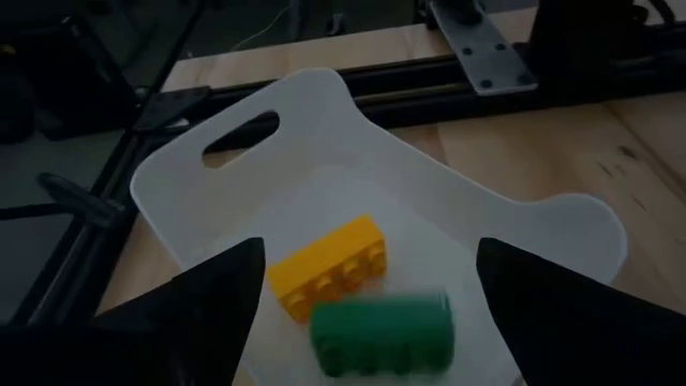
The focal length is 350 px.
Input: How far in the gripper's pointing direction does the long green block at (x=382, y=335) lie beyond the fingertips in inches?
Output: approx. 0.7 in
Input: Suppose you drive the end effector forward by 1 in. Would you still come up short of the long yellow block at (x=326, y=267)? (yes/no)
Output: yes
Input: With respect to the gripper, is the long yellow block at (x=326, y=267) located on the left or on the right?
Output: left
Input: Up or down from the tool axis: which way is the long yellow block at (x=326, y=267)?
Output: down
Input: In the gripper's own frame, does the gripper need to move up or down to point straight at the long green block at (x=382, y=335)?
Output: down
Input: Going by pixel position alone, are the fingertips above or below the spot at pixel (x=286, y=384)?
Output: above
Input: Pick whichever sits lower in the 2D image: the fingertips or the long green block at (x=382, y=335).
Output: the long green block at (x=382, y=335)
